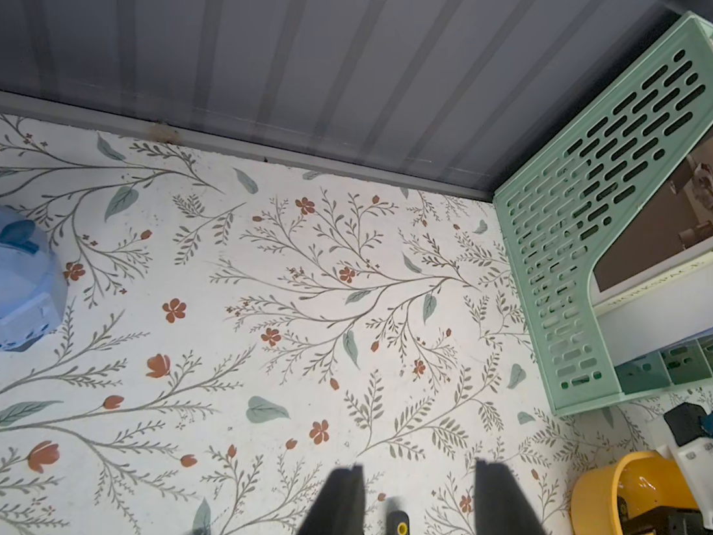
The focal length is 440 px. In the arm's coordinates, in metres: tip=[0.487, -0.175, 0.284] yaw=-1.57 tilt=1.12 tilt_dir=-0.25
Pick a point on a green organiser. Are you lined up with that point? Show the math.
Green organiser: pixel (589, 181)
Going straight down, the gripper lands at: (228, 530)
Offset right in the image ~ 0.258 m
Offset up in the image ~ 0.273 m
Image right, in the arm's axes = (cos(yaw), sin(yaw)) = (cos(-1.57), sin(-1.57)) = (0.001, -1.000)
Image up, in the arm's axes = (-sin(yaw), cos(yaw)) = (1.000, 0.001)
Move = offset right * image right + offset up * image up = 0.258 * (0.001, -1.000) + 0.273 * (1.000, 0.001) = (0.273, -0.258) m
Target = tip + move = (0.487, -0.175) + (0.273, -0.258) = (0.760, -0.433) m
Distance to move = sqrt(0.273**2 + (-0.258)**2) = 0.376 m
Lined up (within 0.02 m)? 0.376 >= 0.02, so no
